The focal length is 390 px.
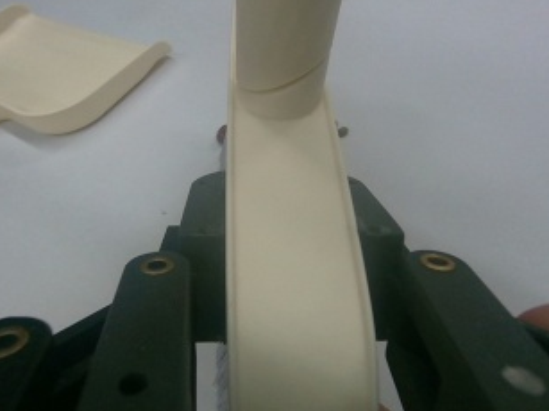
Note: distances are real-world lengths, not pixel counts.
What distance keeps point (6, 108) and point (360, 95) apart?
212 mm

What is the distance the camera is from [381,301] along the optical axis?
0.269 ft

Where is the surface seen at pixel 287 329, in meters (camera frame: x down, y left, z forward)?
(0.021, -0.002, 0.067)

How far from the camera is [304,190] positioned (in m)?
0.083

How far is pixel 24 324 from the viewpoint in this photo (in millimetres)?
60

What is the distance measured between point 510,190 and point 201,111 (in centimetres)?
16.5

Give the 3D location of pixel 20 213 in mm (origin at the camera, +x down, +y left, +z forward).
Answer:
(4, 136, 197)

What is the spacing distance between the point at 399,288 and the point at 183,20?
0.294m

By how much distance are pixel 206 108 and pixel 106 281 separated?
0.119m

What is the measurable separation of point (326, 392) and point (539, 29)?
27.5 cm

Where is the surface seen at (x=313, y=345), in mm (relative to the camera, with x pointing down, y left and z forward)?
(24, -7, 66)

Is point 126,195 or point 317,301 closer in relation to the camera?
point 317,301

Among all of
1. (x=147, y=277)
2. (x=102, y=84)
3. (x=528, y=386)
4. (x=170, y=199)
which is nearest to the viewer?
(x=528, y=386)

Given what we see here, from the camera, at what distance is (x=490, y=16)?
0.260 metres

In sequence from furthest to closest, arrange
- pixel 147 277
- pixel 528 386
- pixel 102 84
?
pixel 102 84, pixel 147 277, pixel 528 386

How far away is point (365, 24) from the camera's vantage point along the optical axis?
27.1 centimetres

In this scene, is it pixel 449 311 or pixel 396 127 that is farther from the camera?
pixel 396 127

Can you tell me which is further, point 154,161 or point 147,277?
point 154,161

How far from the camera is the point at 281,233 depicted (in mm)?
77

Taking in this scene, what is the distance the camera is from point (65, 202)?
0.199 metres

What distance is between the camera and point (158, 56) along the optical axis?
25.8 centimetres

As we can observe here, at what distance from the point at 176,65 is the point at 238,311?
236mm

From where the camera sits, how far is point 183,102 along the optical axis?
0.787ft
